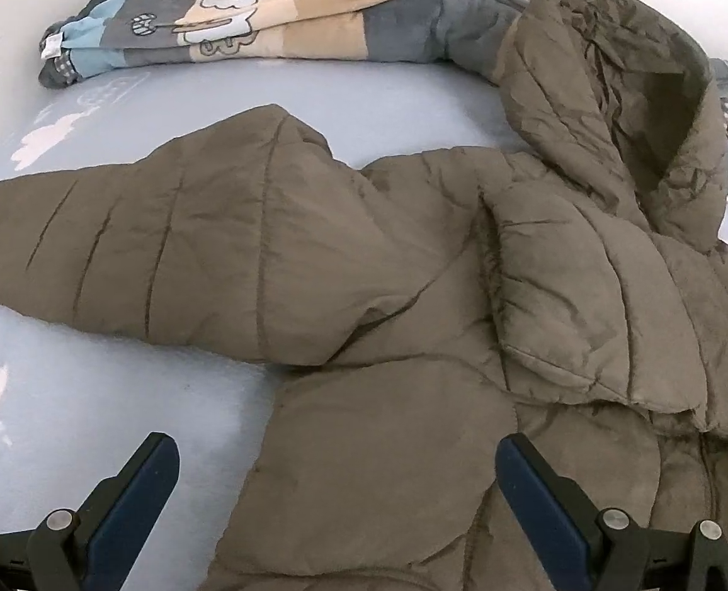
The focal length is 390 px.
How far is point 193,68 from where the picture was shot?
469 mm

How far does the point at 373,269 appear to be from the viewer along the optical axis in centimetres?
18.9

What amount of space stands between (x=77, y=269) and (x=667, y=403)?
1.198 feet

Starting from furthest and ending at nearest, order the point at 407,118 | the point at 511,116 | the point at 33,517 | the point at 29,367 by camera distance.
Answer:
1. the point at 407,118
2. the point at 511,116
3. the point at 29,367
4. the point at 33,517

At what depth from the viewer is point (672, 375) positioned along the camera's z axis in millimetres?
153

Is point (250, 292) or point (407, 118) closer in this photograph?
point (250, 292)

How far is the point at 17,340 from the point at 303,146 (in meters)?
0.252

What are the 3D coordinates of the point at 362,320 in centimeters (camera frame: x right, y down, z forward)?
(-0.1, 1.1, 18.0)

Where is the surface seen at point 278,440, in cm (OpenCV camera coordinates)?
(-3.6, 6.0, 15.2)

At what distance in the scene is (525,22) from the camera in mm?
268

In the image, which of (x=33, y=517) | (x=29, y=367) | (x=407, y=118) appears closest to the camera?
(x=33, y=517)

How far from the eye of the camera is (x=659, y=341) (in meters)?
0.161

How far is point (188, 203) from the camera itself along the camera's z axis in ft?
0.701

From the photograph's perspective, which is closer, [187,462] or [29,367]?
[187,462]

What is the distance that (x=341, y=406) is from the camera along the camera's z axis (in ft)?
0.524

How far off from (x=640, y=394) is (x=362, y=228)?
16.4cm

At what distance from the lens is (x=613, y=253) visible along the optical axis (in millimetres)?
186

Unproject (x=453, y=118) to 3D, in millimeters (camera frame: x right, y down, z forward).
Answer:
(99, -194, 386)

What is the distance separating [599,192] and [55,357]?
0.430 metres

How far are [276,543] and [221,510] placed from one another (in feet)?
0.158

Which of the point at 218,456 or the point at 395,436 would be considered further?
the point at 218,456

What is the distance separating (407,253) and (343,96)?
28.8cm

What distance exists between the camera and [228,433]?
0.181 meters
